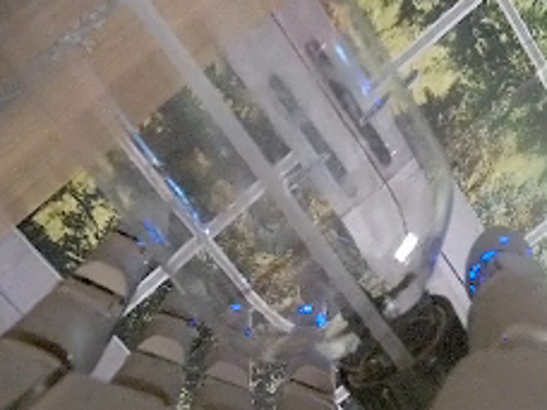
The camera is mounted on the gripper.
In this picture, how far from the camera is the spot at pixel <471, 140>?
Answer: Approx. 486 millimeters.
what depth is the spot at pixel <502, 46> at
Answer: Approx. 477 millimeters.
The spot at pixel <502, 46> and the spot at pixel <471, 140>: distance?
Answer: Approx. 76 millimeters.
Find the distance between the spot at pixel <44, 181> and the camera.
Answer: Approx. 401 millimeters.
What's the depth to the spot at pixel <27, 190>?
Answer: Approx. 391 millimeters.
Can you measure the spot at pixel <27, 190> to the spot at pixel <44, 181>?
Answer: Approx. 14 millimeters.
